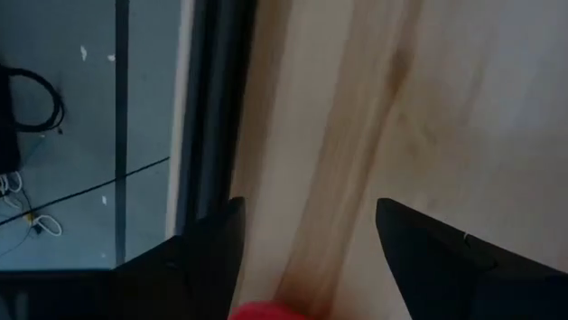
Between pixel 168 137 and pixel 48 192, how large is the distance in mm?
1008

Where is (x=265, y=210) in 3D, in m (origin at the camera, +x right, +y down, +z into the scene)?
(-0.010, 0.026, 0.153)

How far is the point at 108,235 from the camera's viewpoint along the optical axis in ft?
5.19

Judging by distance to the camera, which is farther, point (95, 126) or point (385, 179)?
point (95, 126)

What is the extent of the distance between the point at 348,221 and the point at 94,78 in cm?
156.9

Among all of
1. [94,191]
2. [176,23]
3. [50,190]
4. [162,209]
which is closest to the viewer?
[176,23]

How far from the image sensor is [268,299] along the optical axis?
0.545 ft

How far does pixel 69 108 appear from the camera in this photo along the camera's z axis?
145.4 cm

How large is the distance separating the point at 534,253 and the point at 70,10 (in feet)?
5.70

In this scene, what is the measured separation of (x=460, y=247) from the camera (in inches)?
2.62

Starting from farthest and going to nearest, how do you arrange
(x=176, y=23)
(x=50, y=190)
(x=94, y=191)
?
(x=50, y=190) → (x=94, y=191) → (x=176, y=23)

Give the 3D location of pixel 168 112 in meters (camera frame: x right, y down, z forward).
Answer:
(-0.492, -0.202, 1.242)

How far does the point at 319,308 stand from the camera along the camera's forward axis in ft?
0.51

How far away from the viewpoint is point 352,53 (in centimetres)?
11.9

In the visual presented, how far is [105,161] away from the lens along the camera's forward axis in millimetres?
1454

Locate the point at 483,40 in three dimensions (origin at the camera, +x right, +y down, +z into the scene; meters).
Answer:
(0.071, -0.042, 0.102)

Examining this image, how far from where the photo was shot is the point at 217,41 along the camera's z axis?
0.13 m

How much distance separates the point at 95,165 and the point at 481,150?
5.674 feet

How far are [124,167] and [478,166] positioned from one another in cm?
156.0

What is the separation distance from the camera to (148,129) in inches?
51.36

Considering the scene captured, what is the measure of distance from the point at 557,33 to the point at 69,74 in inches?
69.42

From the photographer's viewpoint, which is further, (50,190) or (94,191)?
(50,190)

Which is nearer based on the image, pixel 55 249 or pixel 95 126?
pixel 95 126
